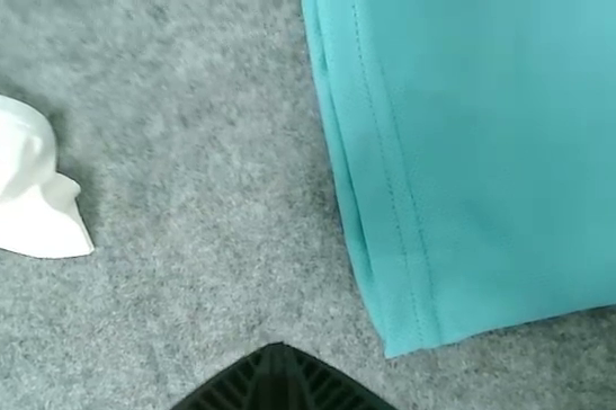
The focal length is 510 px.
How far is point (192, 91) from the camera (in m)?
0.184
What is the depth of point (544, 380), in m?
0.180
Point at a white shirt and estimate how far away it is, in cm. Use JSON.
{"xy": [12, 181], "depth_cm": 16.8}
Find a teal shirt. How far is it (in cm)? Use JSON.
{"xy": [498, 169], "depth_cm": 17.0}
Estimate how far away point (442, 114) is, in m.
0.170
